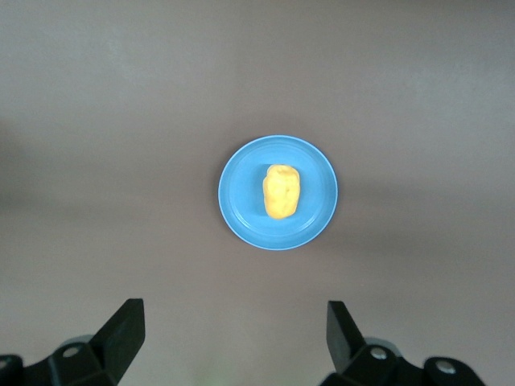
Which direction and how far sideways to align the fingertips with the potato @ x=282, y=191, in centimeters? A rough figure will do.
About 5 cm to the right, I think.
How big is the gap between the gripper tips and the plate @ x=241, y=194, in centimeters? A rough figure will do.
Close to 37 cm.
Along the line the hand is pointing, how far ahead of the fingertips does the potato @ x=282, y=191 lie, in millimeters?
The potato @ x=282, y=191: 322 mm.
